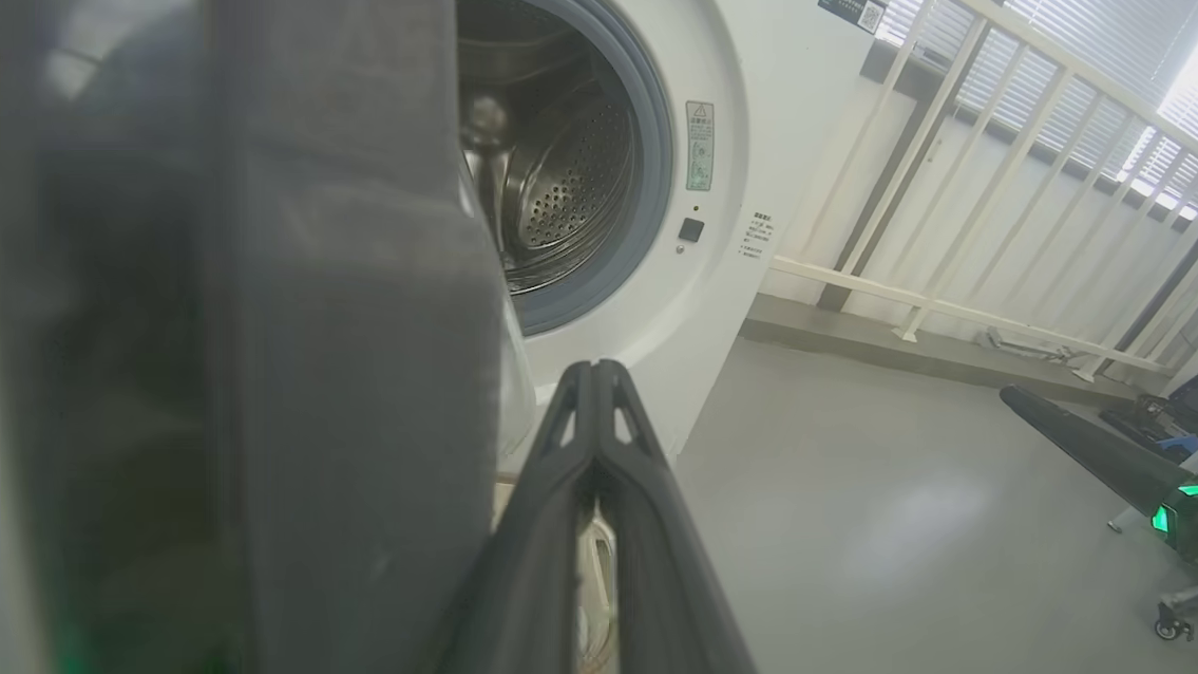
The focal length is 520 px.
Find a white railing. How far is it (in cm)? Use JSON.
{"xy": [1085, 263], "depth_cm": 158.8}
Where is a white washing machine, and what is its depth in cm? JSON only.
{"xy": [667, 31], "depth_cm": 41.7}
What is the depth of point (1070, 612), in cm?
84.5
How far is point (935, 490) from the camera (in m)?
1.053
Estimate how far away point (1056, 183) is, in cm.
143.9
